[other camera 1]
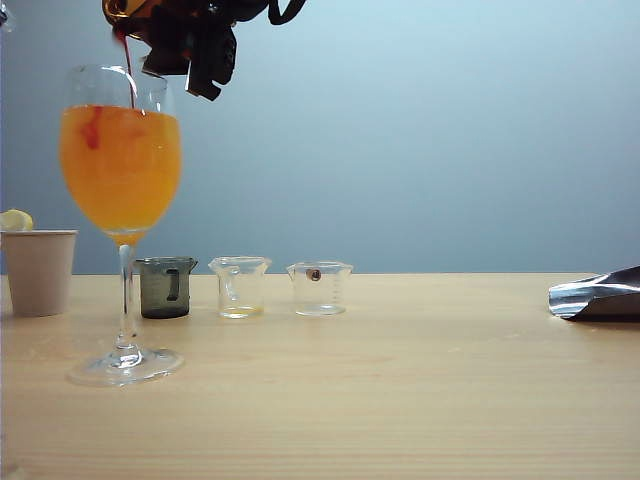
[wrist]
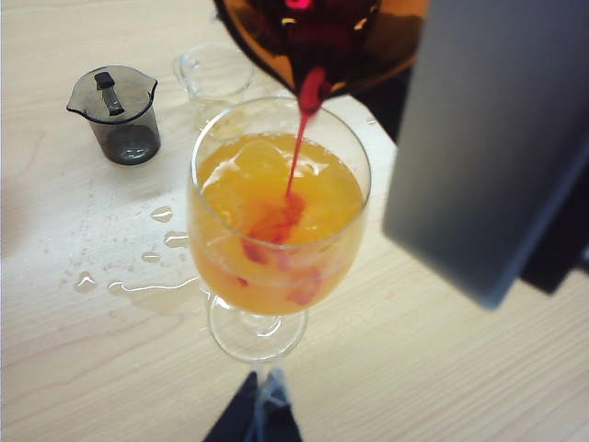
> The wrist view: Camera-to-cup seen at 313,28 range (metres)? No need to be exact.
The cup seen at 313,28 appears at a camera distance of 0.12 metres.
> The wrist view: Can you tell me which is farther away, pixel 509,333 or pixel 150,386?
Between pixel 509,333 and pixel 150,386, the more distant from the lens is pixel 509,333.
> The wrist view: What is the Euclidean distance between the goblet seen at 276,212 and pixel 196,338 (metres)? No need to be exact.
As the crow flies, the goblet seen at 276,212 to pixel 196,338 is 0.18 metres.
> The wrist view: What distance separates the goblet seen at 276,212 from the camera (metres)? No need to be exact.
The image puts the goblet seen at 276,212 at a depth of 0.17 metres.
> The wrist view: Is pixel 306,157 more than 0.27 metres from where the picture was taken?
Nope
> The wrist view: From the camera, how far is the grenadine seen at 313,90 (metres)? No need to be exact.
Looking through the camera, the grenadine seen at 313,90 is about 0.11 metres away.
